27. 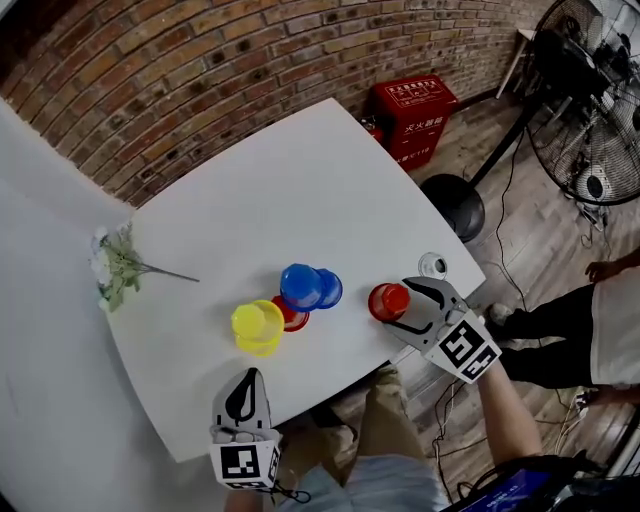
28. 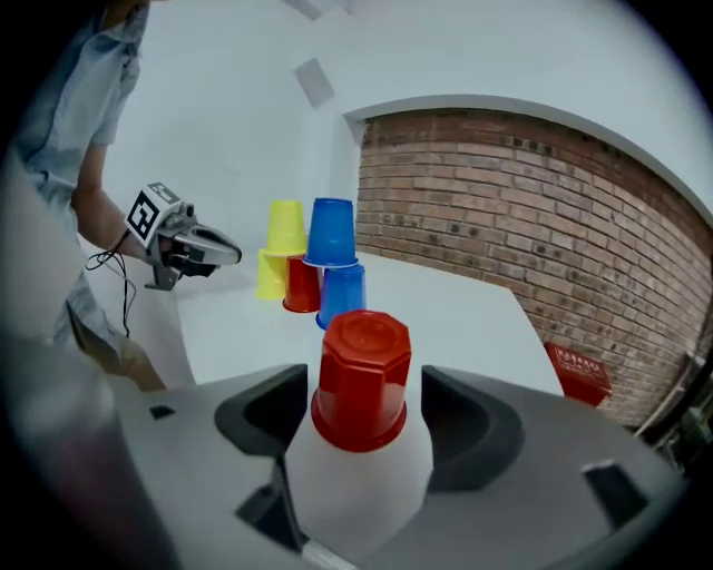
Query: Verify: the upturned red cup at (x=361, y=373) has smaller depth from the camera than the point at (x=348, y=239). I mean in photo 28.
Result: yes
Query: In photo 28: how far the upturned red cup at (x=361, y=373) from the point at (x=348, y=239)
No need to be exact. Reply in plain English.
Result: The vector from the upturned red cup at (x=361, y=373) to the point at (x=348, y=239) has a length of 17 cm.
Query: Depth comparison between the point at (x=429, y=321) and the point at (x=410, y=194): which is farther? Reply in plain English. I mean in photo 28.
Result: Comparing how far the point at (x=429, y=321) and the point at (x=410, y=194) are from the camera, the farther is the point at (x=410, y=194).
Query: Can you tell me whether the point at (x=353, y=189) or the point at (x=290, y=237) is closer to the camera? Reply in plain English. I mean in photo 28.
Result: For the point at (x=353, y=189) versus the point at (x=290, y=237), closer to the camera is the point at (x=290, y=237).
